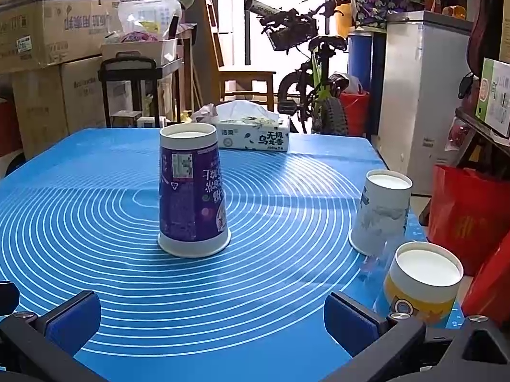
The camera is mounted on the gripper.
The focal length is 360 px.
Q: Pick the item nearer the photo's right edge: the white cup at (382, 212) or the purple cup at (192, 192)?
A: the white cup
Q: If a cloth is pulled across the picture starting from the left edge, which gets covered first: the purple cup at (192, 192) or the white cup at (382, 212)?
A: the purple cup
